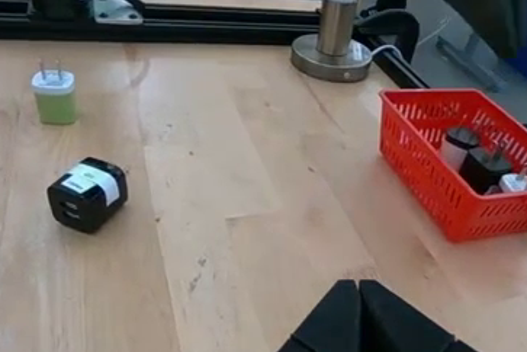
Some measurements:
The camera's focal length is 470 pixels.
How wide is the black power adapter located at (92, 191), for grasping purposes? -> I'd put it at 5.1 cm.
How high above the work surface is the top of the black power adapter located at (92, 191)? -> It reaches 3.4 cm.
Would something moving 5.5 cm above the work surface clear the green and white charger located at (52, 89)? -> Yep
